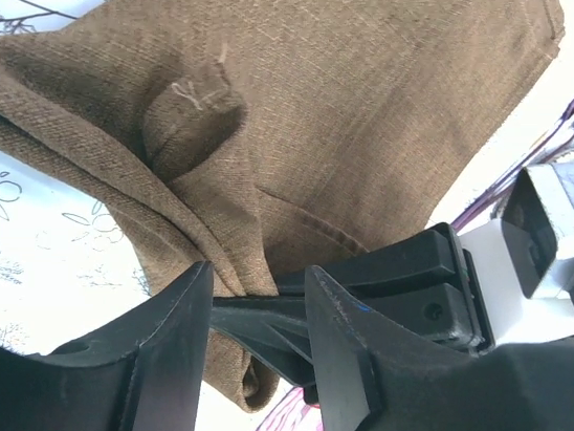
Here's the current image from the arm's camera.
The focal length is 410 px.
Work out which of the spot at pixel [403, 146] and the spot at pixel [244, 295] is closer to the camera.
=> spot at pixel [244, 295]
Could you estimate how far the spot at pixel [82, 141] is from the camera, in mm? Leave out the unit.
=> 104
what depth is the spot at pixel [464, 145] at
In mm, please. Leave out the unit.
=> 292
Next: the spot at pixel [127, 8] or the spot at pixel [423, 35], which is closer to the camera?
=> spot at pixel [127, 8]
